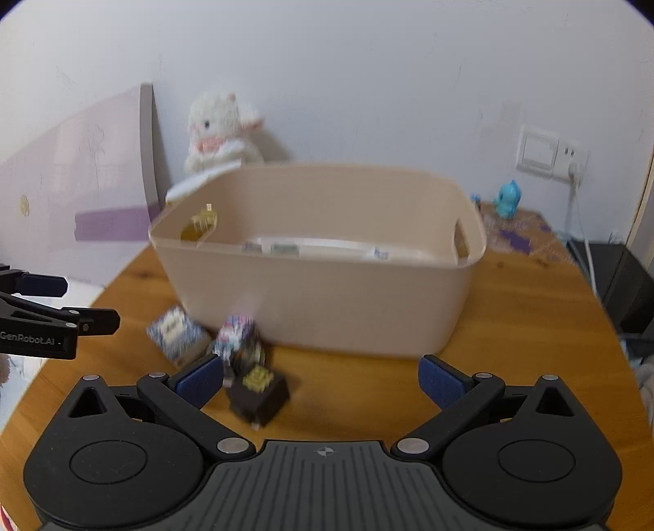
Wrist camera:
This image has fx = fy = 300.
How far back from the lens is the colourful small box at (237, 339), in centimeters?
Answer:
24.4
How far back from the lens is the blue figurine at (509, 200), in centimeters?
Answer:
48.9
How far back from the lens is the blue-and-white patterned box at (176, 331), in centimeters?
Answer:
28.3
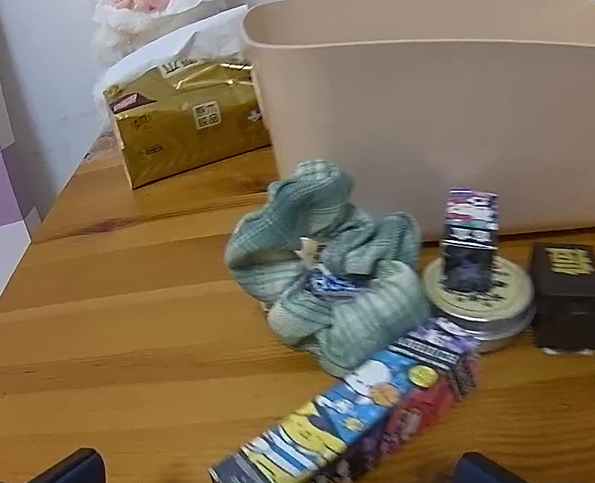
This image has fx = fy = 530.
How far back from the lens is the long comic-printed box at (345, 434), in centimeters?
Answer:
17.2
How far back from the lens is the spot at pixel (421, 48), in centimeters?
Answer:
22.1
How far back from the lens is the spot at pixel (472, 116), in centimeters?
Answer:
24.2
